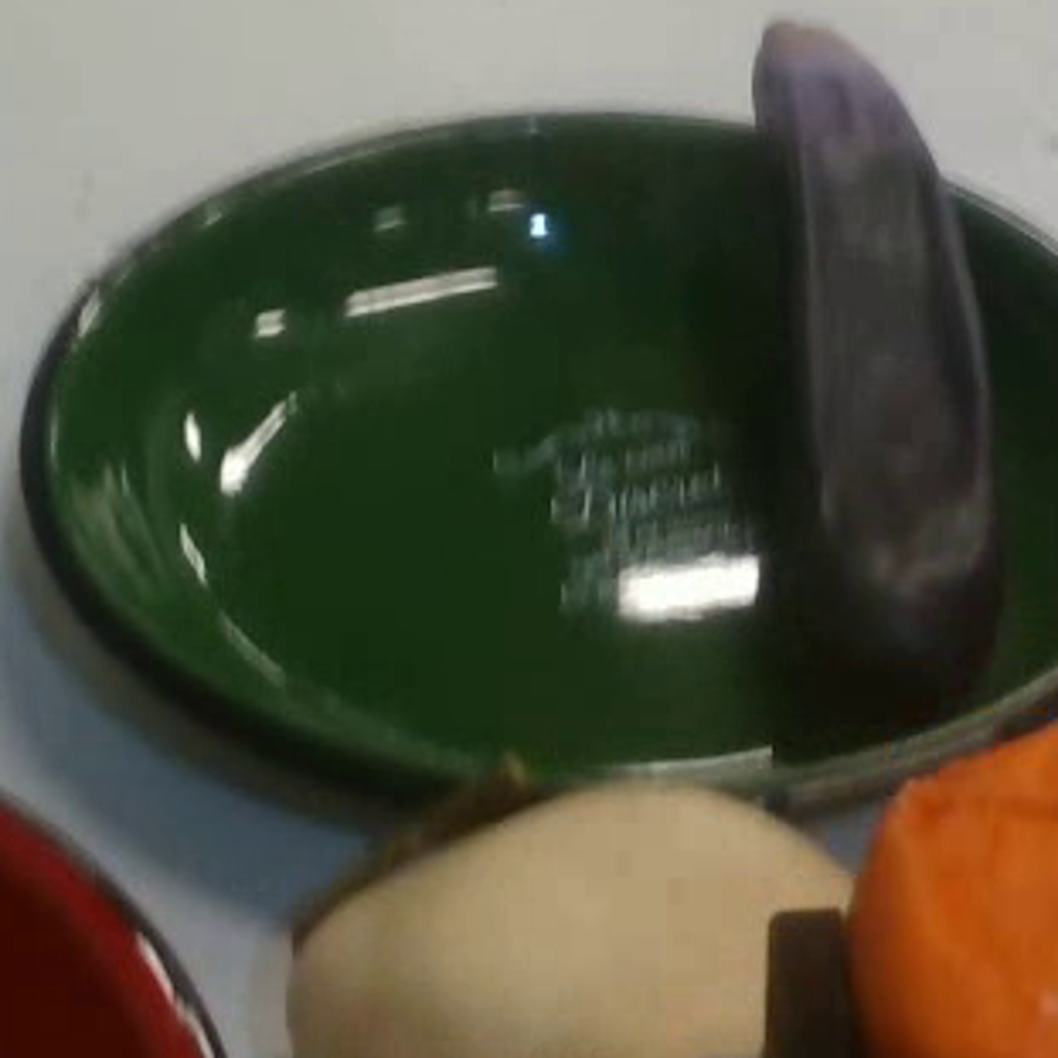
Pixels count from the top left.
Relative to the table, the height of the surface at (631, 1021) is three inches.
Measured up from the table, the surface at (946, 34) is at zero inches.
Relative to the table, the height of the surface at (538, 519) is zero inches.
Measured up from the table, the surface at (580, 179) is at one inch.
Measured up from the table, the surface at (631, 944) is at three inches.
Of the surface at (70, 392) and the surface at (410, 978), the surface at (410, 978) is higher.
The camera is eleven inches above the table.
